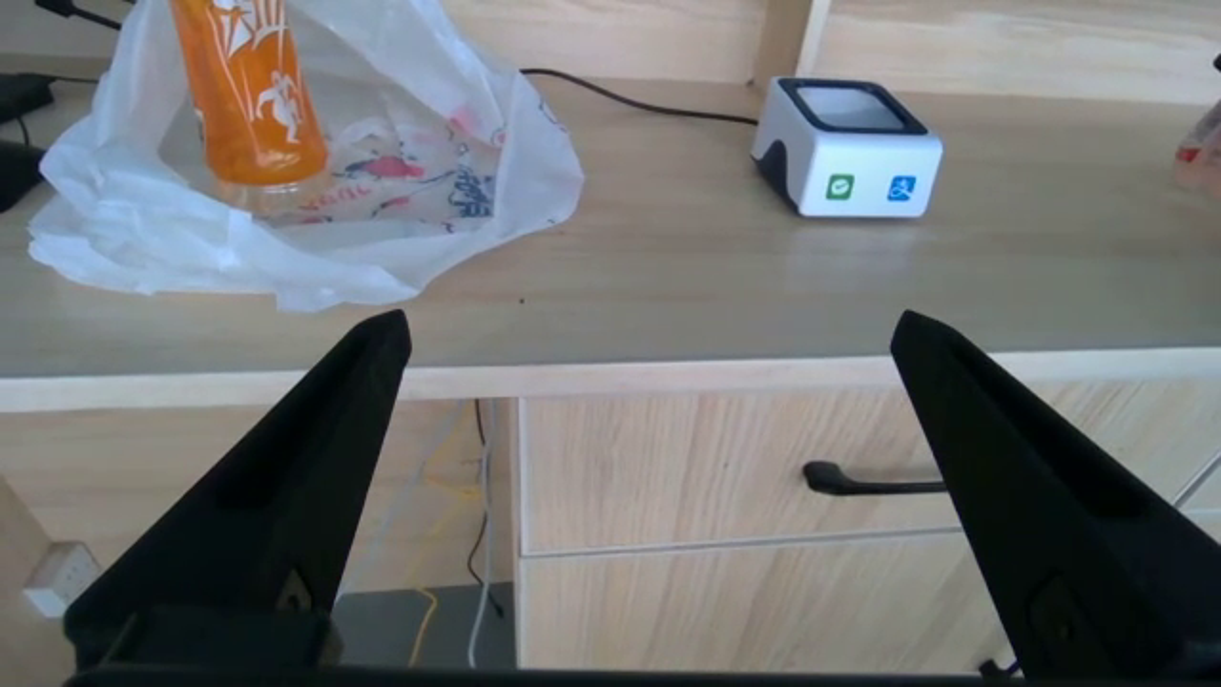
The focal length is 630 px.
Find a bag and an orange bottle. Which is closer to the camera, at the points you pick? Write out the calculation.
Bag: pixel (455, 168), depth ≈ 44.0 cm
Orange bottle: pixel (264, 144), depth ≈ 36.5 cm
Depths: 36.5 < 44.0
Closer to the camera: orange bottle
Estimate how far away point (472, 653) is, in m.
1.066
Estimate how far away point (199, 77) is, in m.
0.350
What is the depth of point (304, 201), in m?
0.394
